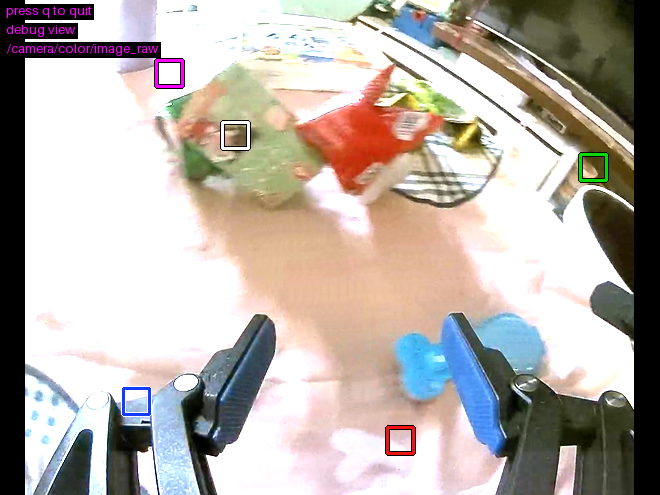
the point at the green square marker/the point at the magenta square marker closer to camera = The point at the magenta square marker
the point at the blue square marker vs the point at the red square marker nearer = The point at the blue square marker
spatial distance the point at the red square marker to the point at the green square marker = 47.0 inches
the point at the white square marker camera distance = 6.8 inches
